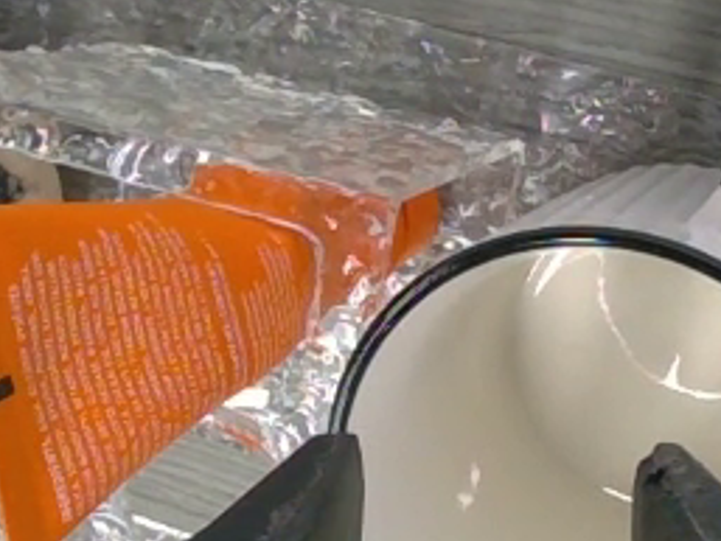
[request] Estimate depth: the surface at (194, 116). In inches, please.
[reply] ~9.5 in
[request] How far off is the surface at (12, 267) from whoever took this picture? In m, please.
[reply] ~0.160 m
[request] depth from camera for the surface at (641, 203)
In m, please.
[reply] ~0.198 m
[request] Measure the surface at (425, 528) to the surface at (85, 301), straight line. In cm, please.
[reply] ~7.8 cm
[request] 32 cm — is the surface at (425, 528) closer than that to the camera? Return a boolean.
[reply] true
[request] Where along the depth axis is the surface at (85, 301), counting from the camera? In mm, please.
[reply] ~170 mm
